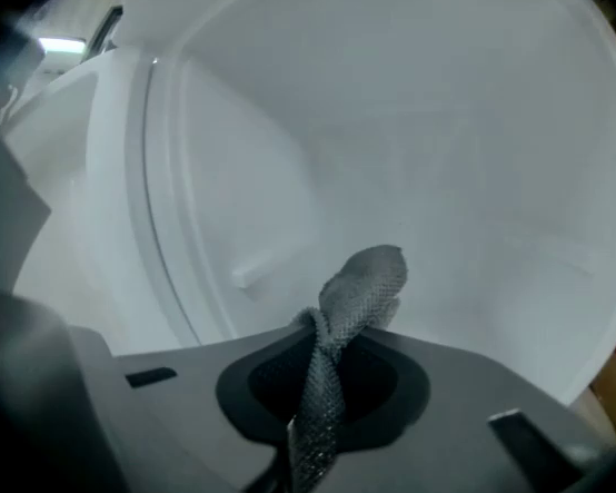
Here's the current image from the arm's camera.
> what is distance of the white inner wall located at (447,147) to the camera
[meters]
The depth is 0.126 meters.
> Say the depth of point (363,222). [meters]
0.177 meters or so.
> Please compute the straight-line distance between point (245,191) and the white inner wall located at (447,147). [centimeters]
About 22.3 centimeters.
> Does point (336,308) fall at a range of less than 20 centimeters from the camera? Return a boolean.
True
